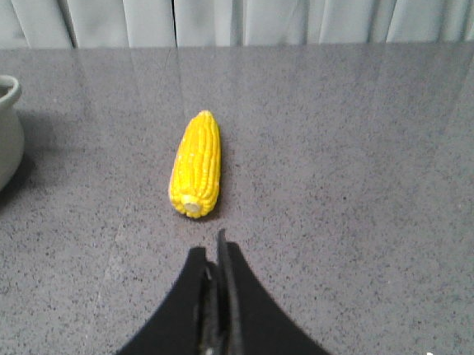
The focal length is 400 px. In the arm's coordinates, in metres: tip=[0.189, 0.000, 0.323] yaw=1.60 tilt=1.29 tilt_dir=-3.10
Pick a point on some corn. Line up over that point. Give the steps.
Corn: at (194, 179)
Where the gripper would land: below the image
Gap right in the image ≈ -0.027 m
Gap up in the image ≈ 0.242 m
Image right, in the arm's axes = (cos(yaw), sin(yaw)) = (cos(1.60), sin(1.60)) = (-0.029, 1.000)
Image up, in the arm's axes = (-sin(yaw), cos(yaw)) = (-1.000, -0.029)
Move = gap right × image right + gap up × image up = -0.027 × (-0.029, 1.000) + 0.242 × (-1.000, -0.029) = (-0.241, -0.034) m
Goal = tip + move = (0.189, 0.000) + (-0.241, -0.034) = (-0.052, -0.034) m
Length of the move = √((-0.241)² + (-0.034)²) = 0.243 m
Lined up already (within 0.02 m)? 0.243 ≥ 0.02, so no
